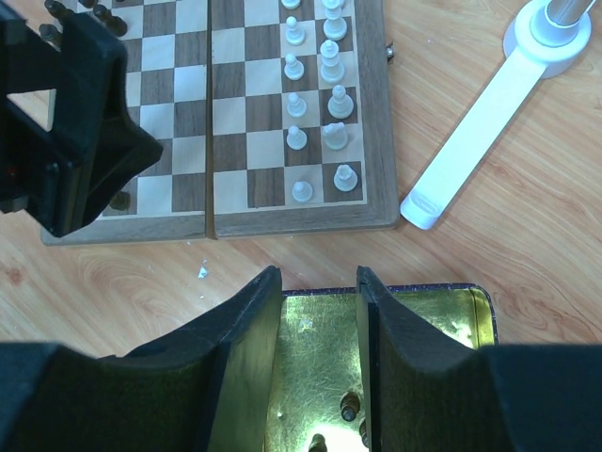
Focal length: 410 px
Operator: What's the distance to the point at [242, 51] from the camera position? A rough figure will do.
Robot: 0.34 m
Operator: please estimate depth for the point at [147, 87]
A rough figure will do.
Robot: 0.35 m
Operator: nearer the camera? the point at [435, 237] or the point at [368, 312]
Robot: the point at [368, 312]
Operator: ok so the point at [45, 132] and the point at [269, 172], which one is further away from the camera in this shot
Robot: the point at [269, 172]
